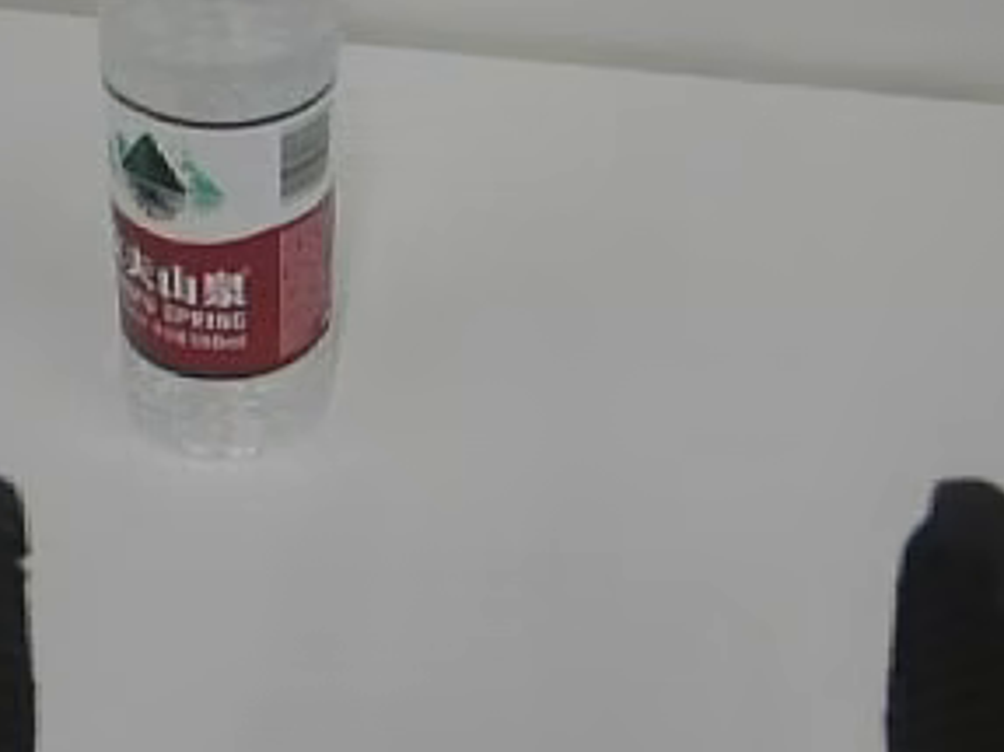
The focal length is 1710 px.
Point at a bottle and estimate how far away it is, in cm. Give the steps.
Pixel: (218, 15)
Edges: (103, 71), (337, 71)
Size in the image = 337 - 103 = 234 px
Real size ≈ 6.1 cm
Distance = focal length × real size / size in the image = 1710 × 6.1 / 234 = 44.6 cm
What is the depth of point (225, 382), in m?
0.494
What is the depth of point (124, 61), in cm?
44.2
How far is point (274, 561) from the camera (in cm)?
48.6
